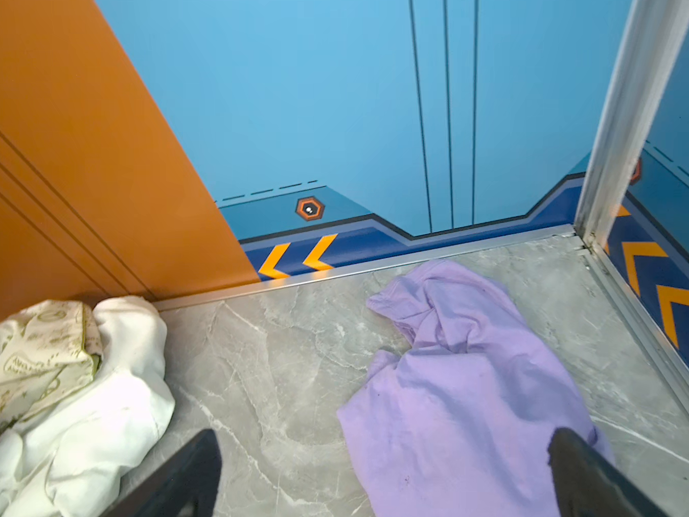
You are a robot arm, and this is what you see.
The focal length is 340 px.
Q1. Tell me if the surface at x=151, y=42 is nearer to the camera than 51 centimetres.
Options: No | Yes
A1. Yes

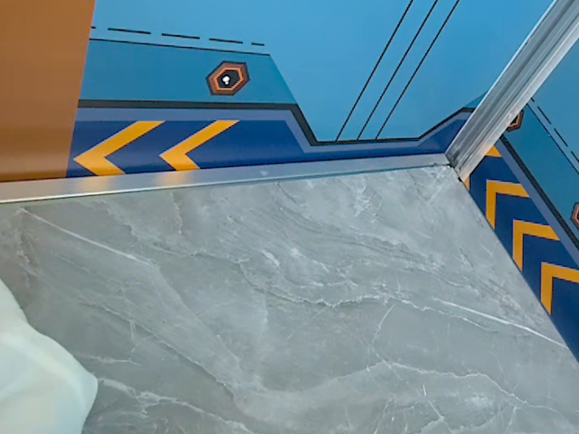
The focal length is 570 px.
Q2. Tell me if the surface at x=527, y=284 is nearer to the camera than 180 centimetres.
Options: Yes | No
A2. Yes

